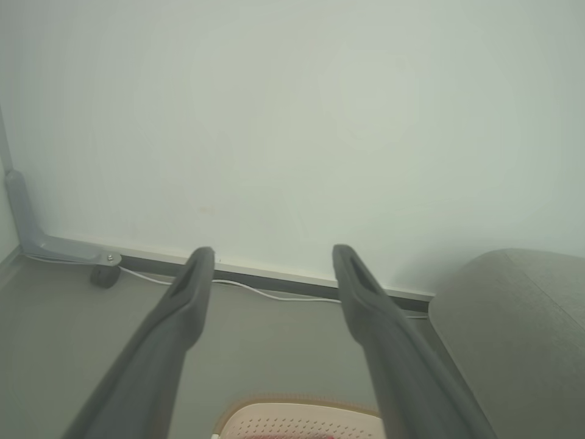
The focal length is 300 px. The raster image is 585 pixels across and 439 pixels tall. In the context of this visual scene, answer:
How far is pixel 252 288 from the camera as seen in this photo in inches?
30.21

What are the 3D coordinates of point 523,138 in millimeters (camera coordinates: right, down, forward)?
(473, -167, 620)

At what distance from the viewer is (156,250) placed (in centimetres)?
70.8

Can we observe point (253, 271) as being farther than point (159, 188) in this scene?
Yes

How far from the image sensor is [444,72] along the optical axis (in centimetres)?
54.0

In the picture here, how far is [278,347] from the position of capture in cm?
65.5

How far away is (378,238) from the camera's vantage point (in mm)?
740

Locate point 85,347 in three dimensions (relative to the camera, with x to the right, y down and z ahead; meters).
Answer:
(-0.394, 0.243, 0.530)

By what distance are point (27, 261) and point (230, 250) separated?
47.5 centimetres

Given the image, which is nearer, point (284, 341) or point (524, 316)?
point (524, 316)

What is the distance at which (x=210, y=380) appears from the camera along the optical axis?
21.58 inches

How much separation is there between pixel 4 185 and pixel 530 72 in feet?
3.285

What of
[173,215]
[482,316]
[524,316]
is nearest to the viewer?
[524,316]

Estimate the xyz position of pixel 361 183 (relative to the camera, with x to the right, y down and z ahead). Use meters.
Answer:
(0.149, -0.077, 0.652)

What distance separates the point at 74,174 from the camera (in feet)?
1.922

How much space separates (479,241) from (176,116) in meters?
0.769

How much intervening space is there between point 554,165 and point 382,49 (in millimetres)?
479

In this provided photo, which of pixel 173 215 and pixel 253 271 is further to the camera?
pixel 253 271

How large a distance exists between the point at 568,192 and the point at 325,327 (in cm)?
66.0

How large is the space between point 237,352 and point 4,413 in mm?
392

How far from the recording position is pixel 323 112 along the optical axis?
56.4 cm

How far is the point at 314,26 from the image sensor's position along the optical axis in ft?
1.597

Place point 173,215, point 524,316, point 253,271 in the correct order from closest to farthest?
point 524,316 → point 173,215 → point 253,271
